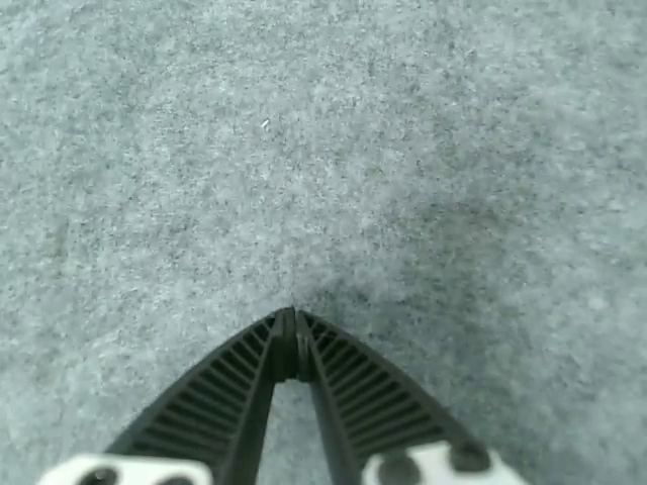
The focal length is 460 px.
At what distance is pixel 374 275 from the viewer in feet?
0.528

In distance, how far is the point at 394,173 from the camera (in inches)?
6.74

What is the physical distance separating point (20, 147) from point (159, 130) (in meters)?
0.054

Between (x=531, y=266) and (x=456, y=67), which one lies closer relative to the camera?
(x=531, y=266)

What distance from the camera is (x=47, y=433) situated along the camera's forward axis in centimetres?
14.8

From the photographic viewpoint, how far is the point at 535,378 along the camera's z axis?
5.93 inches

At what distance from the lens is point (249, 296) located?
160mm

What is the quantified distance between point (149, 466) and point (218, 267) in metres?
0.094

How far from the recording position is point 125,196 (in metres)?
0.171

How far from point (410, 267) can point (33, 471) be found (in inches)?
5.53

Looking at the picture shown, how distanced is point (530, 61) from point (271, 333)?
15.1 centimetres

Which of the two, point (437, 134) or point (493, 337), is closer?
point (493, 337)

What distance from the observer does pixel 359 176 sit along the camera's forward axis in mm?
172

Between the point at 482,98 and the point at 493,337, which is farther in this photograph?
the point at 482,98

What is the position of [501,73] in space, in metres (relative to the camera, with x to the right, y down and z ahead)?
(0.072, -0.068, 0.182)

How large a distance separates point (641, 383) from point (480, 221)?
0.240 feet

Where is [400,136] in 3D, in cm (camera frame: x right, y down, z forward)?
(3.0, -4.1, 17.5)

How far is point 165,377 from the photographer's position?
153 mm

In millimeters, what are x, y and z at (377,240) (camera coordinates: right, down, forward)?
(20, -1, 165)

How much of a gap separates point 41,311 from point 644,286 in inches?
8.22

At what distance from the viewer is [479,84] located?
7.12 inches
